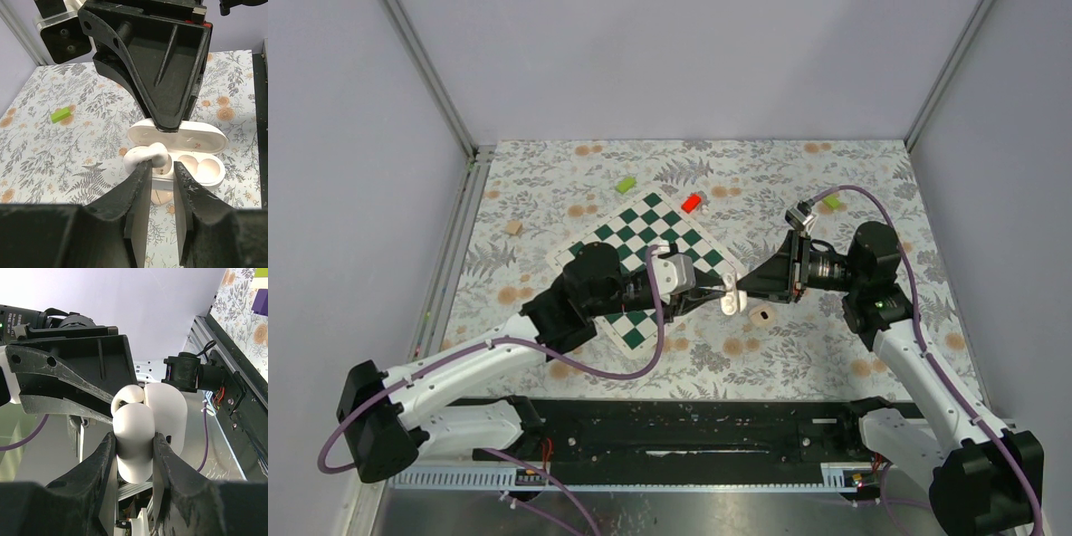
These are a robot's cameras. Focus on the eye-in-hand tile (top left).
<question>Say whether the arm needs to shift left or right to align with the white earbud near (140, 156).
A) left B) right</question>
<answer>A</answer>
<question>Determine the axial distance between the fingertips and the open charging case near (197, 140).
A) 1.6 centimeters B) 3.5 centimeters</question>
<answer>A</answer>
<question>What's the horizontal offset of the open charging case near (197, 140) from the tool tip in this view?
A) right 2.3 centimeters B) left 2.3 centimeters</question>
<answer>A</answer>
